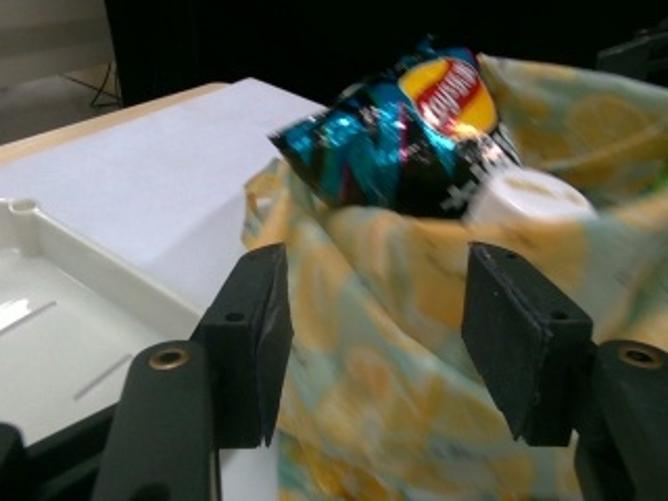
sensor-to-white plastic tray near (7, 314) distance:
25 centimeters
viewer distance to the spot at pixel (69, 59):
152 centimeters
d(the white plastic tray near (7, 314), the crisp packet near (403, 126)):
24 centimeters
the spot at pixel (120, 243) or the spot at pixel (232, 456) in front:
The spot at pixel (232, 456)
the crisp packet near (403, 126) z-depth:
22 centimeters
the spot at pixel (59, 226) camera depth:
27 centimeters
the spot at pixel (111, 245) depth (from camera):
32 centimeters
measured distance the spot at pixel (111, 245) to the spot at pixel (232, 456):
18 centimeters
